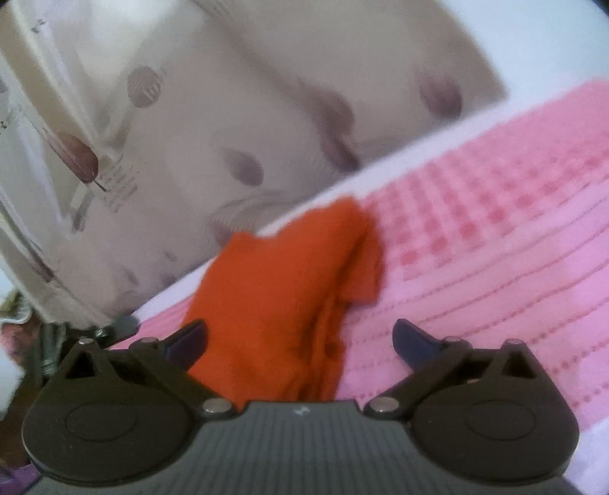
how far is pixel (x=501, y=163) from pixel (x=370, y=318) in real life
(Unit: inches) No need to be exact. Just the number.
7

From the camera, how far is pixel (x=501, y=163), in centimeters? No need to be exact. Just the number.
20

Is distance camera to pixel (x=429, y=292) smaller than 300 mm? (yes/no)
Yes

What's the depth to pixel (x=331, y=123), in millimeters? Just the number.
349

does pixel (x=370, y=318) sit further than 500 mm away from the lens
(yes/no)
No

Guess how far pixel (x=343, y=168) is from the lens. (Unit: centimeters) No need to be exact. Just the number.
41

